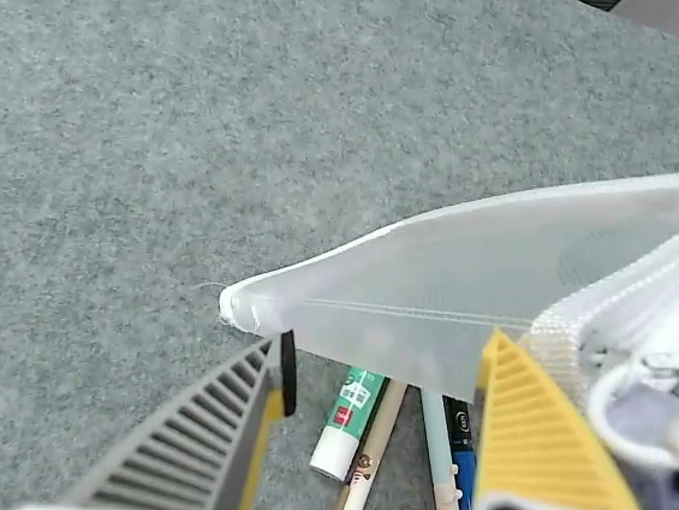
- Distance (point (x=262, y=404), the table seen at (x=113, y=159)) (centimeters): 23.5
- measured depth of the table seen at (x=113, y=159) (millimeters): 300
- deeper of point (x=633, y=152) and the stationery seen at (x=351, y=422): point (x=633, y=152)
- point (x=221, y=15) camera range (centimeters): 35.7
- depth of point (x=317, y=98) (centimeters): 36.2
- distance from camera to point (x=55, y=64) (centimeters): 30.7
